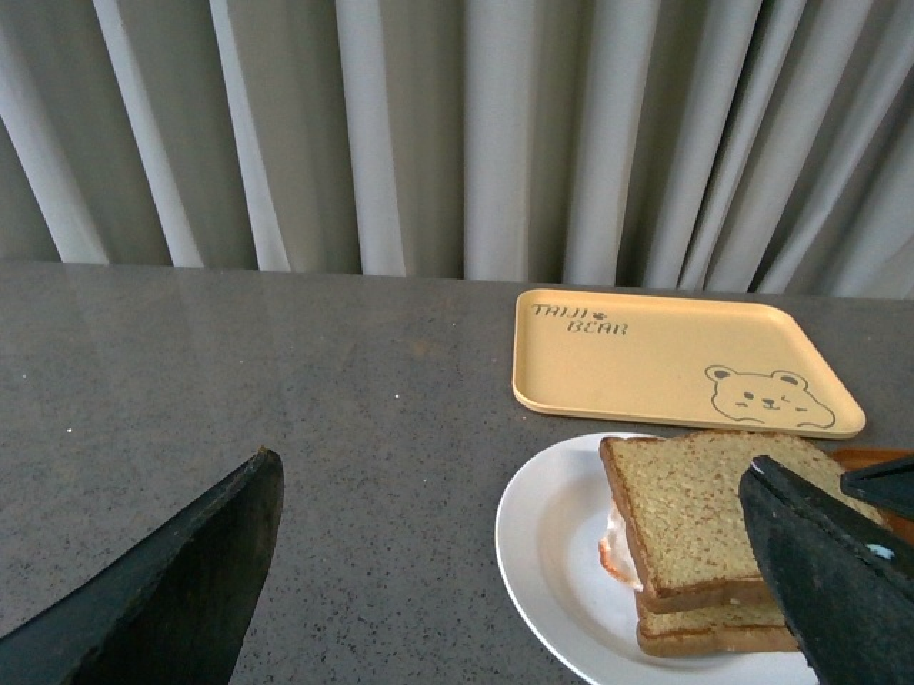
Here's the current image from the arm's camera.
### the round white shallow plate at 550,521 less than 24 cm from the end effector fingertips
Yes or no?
no

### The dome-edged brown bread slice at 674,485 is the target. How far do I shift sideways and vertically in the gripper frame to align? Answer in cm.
Move the gripper 12.2 cm right and 17.1 cm down.

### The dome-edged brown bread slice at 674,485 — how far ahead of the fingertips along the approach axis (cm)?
17.6 cm more.

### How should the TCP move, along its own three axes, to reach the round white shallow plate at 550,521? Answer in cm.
The TCP reaches the round white shallow plate at 550,521 after a tool-frame translation of 5.4 cm right, 21.8 cm down and 19.3 cm forward.

